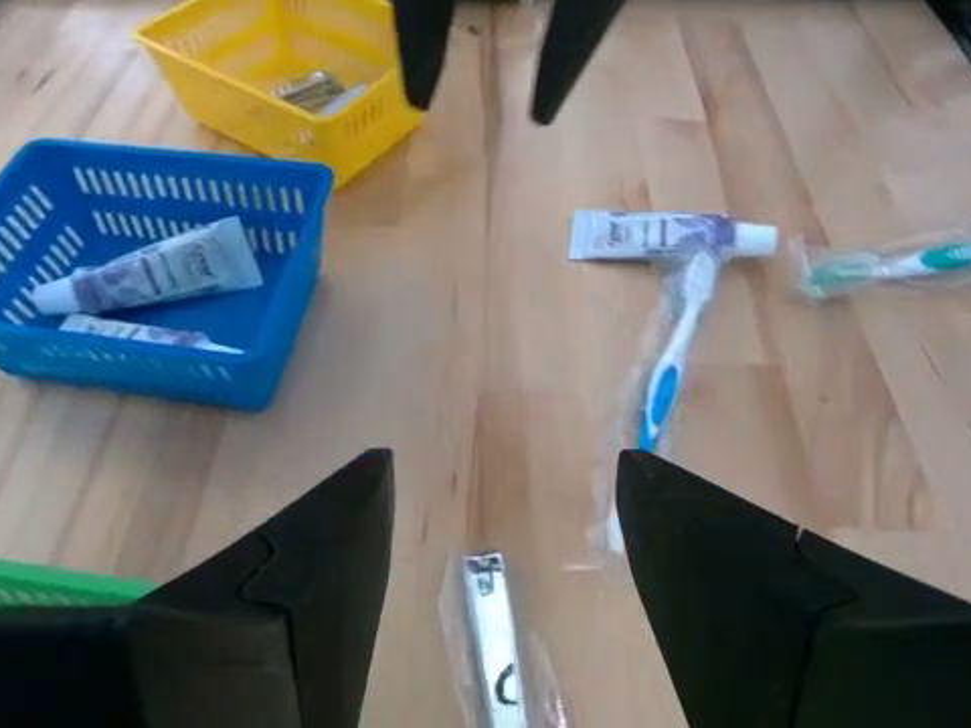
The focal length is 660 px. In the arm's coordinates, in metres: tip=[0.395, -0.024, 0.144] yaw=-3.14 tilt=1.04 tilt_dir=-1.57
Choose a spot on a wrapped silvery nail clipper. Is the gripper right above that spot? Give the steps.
Wrapped silvery nail clipper: pixel (488, 646)
Spot straight below the gripper: (484, 696)
Error right in the picture ~ 0.001 m
Error up in the picture ~ 0.016 m
Picture right, in the arm's axes = (cos(yaw), sin(yaw)) = (cos(-3.14), sin(-3.14)) = (-1.000, -0.002)
Picture up, in the arm's axes = (-sin(yaw), cos(yaw)) = (0.002, -1.000)
Move = error right * picture right + error up * picture up = 0.001 * (-1.000, -0.002) + 0.016 * (0.002, -1.000) = (-0.001, -0.016) m
Goal = tip + move = (0.395, -0.024) + (-0.001, -0.016) = (0.394, -0.040) m
Length of the move = sqrt((-0.001)**2 + (-0.016)**2) = 0.016 m
Lined up (within 0.02 m)? 0.016 < 0.02, so yes
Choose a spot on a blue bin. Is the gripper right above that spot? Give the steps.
Blue bin: pixel (21, 332)
Spot straight below the gripper: (484, 696)
Error right in the picture ~ -0.174 m
Error up in the picture ~ 0.112 m
Picture right, in the arm's axes = (cos(yaw), sin(yaw)) = (cos(-3.14), sin(-3.14)) = (-1.000, -0.002)
Picture up, in the arm's axes = (-sin(yaw), cos(yaw)) = (0.002, -1.000)
Move = error right * picture right + error up * picture up = -0.174 * (-1.000, -0.002) + 0.112 * (0.002, -1.000) = (0.174, -0.112) m
Goal = tip + move = (0.395, -0.024) + (0.174, -0.112) = (0.569, -0.136) m
Length of the move = sqrt(0.174**2 + (-0.112)**2) = 0.207 m
Lined up (within 0.02 m)? 0.207 >= 0.02, so no
